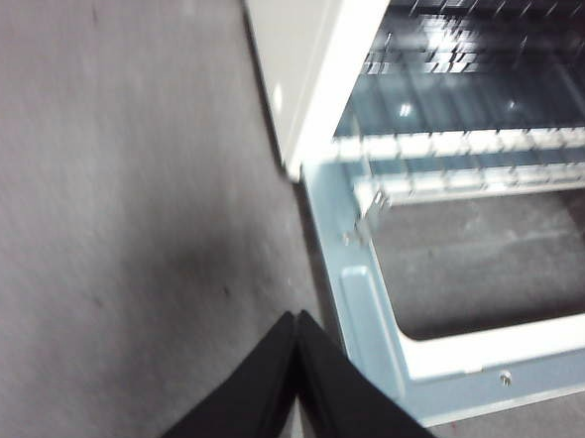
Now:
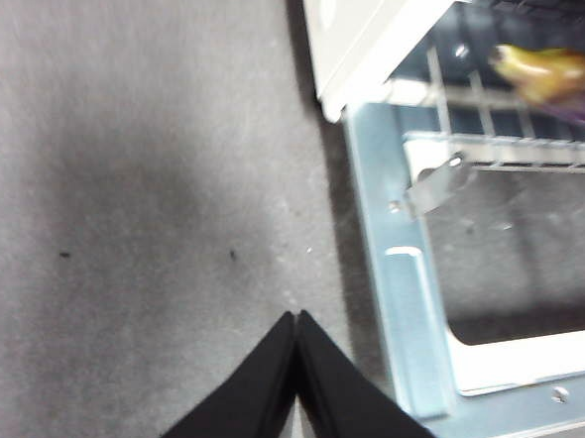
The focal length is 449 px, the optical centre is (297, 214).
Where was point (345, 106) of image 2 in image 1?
[301, 166]
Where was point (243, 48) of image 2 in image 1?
[227, 133]
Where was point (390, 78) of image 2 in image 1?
[331, 140]
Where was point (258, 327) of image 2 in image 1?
[250, 347]
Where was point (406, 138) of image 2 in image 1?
[353, 185]
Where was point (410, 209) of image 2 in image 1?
[360, 239]
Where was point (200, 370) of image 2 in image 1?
[205, 383]
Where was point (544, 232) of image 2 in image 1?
[502, 248]
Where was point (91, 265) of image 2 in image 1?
[117, 308]
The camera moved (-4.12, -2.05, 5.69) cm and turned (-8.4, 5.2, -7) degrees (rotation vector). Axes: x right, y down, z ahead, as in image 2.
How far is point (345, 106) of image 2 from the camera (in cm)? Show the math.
Same point in image 1: (301, 166)
Lens distortion: small
Without the rotation = (301, 166) rotated by (8.4, -5.2, 7) degrees = (270, 96)
Disparity in x = 270 - 345 = -75 px
Pixels from centre = 270 - 297 = -27 px
Depth = (focal length * move right - pixels from centre * move ahead) / disparity = (449 * (-4.12) - (-27) * 5.69) / (-75) = (-1849.88 - (-153.63)) / (-75) = -1696.25 / (-75) = 22.6 cm
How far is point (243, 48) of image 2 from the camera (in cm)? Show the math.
Same point in image 1: (227, 133)
Lens distortion: small
Without the rotation = (227, 133) rotated by (8.4, -5.2, 7) degrees = (196, 49)
Disparity in x = 196 - 243 = -47 px
Pixels from centre = 196 - 297 = -101 px
Depth = (focal length * move right - pixels from centre * move ahead) / disparity = (449 * (-4.12) - (-101) * 5.69) / (-47) = (-1849.88 - (-574.69)) / (-47) = -1275.19 / (-47) = 27.1 cm
